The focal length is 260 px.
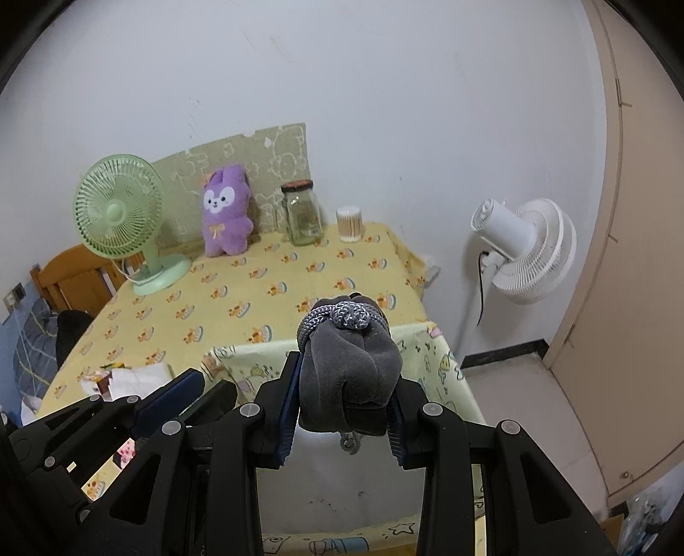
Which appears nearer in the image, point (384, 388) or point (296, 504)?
point (384, 388)

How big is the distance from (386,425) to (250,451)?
4.7 centimetres

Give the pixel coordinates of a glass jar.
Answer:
(303, 214)

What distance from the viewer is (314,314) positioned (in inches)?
4.15

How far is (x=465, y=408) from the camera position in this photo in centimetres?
14.1

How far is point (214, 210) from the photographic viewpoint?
21.51 inches

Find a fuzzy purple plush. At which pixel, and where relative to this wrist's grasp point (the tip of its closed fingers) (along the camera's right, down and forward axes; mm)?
(225, 214), offset (-266, -220, 420)

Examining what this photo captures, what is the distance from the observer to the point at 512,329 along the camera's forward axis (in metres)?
0.956

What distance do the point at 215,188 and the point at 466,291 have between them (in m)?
0.814

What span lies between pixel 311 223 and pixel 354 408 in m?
0.525

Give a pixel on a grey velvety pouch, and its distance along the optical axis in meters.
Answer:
[347, 376], 0.080 meters

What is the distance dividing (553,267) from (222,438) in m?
0.622

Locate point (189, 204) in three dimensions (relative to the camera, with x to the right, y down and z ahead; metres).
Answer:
(-0.420, -0.249, 0.619)

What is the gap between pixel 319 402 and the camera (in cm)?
8.6

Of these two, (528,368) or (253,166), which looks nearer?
(253,166)

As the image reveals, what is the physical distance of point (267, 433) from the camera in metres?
0.071

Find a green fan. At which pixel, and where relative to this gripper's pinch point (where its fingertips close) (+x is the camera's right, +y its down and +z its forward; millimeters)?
[125, 214], offset (-409, -187, 231)

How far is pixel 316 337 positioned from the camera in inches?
3.78

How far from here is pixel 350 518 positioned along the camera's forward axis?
0.153 metres

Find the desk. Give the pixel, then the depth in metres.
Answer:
(256,295), 0.442 metres

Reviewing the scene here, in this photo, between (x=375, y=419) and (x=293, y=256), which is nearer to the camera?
(x=375, y=419)

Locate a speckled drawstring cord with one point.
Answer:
(342, 315)

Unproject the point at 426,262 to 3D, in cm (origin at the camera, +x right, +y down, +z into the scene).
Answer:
(26.0, -9.2, 75.7)
